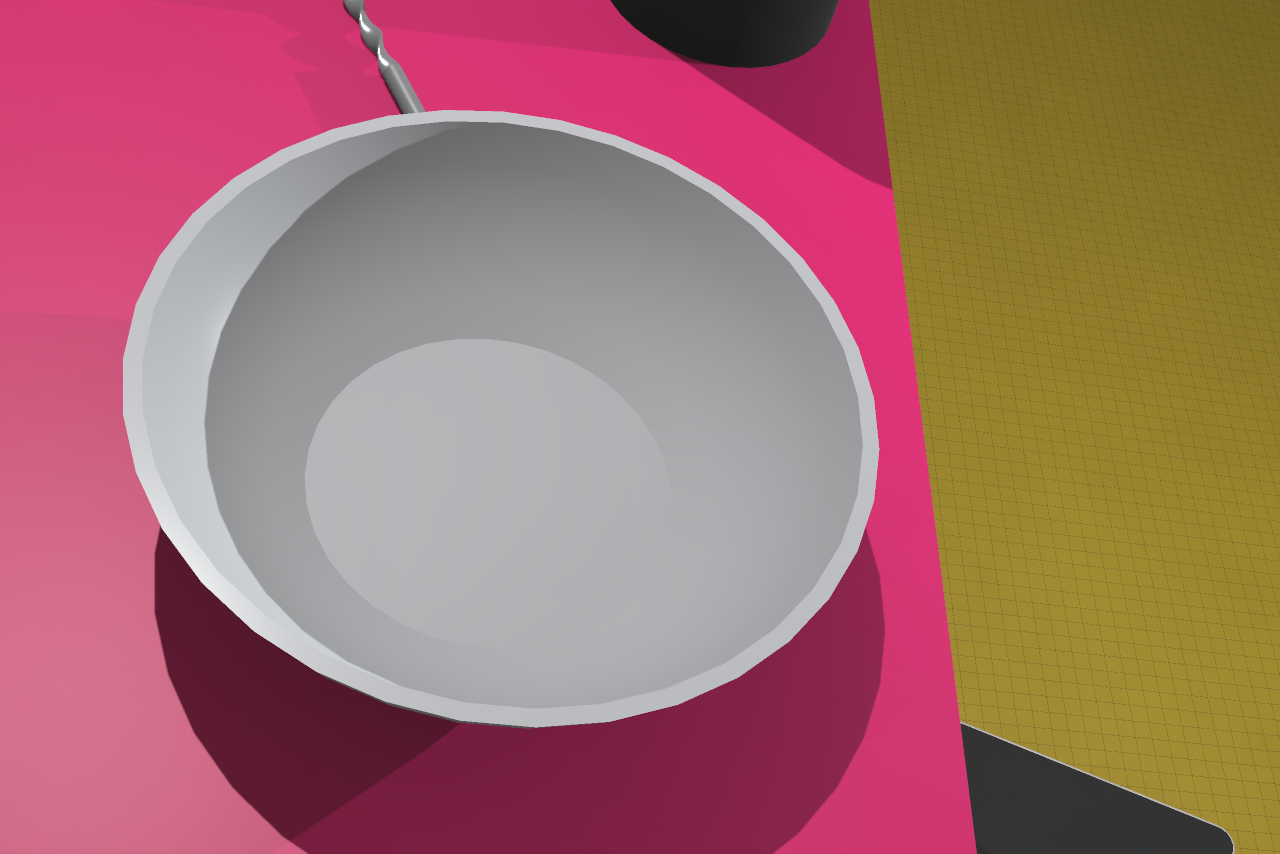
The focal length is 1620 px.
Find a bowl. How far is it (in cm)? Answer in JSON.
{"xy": [500, 418], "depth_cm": 31.1}
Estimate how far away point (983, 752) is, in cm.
74.1
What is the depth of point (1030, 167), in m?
0.994
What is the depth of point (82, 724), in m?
0.264
